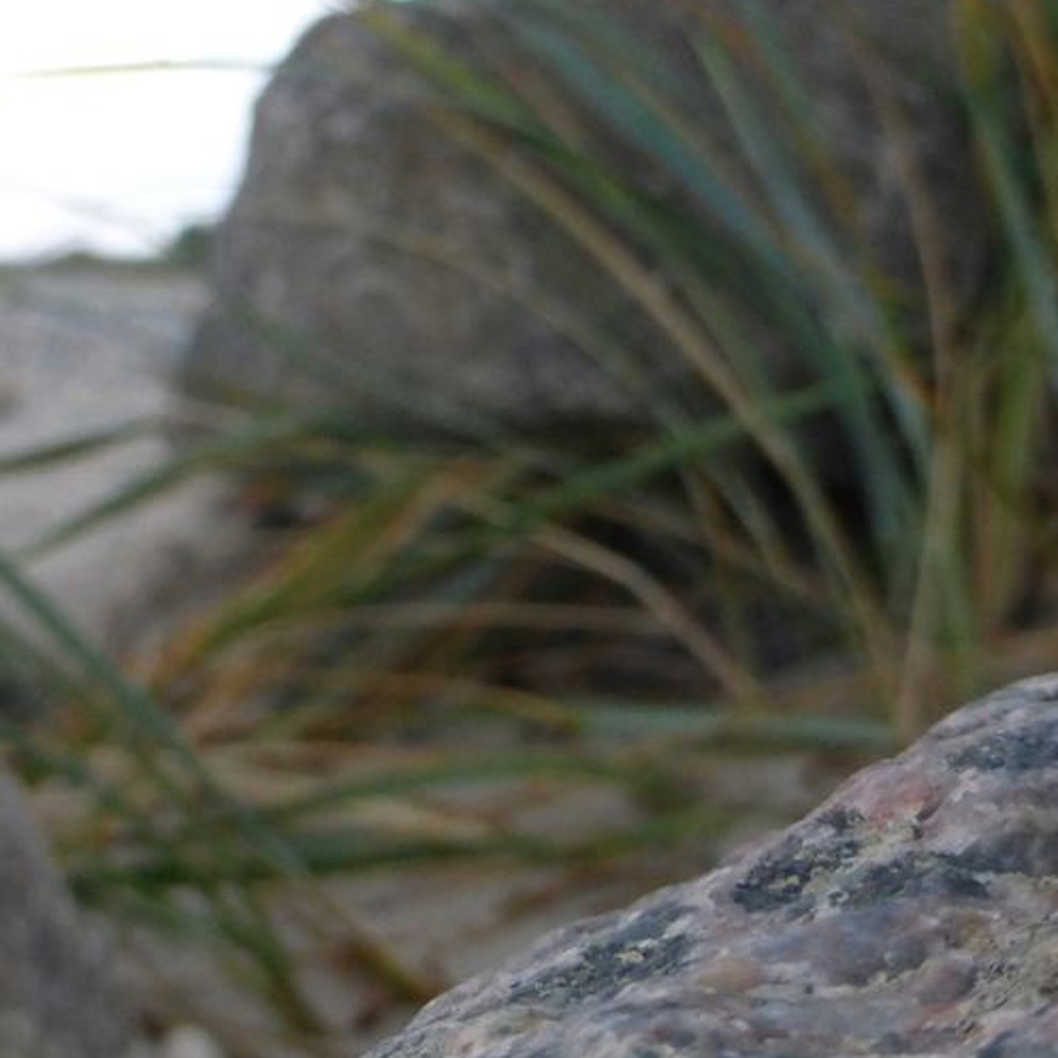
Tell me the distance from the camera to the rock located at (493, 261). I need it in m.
3.30
